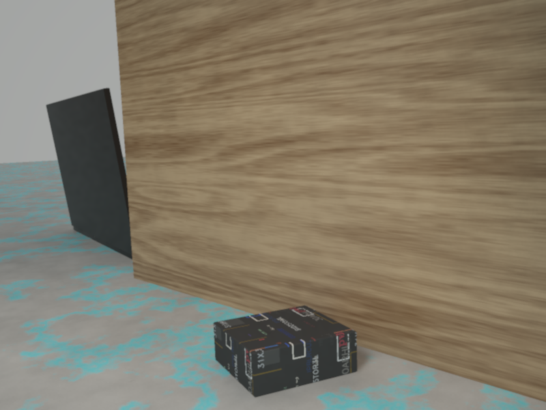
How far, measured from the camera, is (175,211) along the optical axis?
2.013ft

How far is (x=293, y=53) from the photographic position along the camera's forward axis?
465 millimetres

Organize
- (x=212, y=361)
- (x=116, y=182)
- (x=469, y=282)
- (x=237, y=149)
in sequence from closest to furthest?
(x=469, y=282)
(x=212, y=361)
(x=237, y=149)
(x=116, y=182)

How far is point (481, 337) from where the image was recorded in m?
0.375

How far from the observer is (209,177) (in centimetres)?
56.4

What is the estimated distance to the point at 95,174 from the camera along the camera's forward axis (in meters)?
0.853

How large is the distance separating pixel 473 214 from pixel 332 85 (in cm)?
14.4

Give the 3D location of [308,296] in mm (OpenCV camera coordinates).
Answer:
(29, 75, 485)

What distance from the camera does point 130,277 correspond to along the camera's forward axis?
27.40 inches

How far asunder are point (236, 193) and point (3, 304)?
0.911 ft

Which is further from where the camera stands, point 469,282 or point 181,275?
point 181,275

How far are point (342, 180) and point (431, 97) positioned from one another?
3.75 inches

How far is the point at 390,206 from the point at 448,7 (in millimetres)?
136

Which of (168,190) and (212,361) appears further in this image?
(168,190)

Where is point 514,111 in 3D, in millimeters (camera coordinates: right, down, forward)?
(141, -55, 343)

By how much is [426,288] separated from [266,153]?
18.1cm

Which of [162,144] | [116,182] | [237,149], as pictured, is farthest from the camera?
[116,182]

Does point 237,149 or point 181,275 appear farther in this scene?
point 181,275

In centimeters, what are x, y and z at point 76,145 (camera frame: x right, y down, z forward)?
(-30.8, -9.2, 91.4)

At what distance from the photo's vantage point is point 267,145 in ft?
1.640

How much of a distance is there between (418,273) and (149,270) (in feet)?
1.172

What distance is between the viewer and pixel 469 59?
359mm

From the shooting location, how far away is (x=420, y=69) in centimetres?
38.5
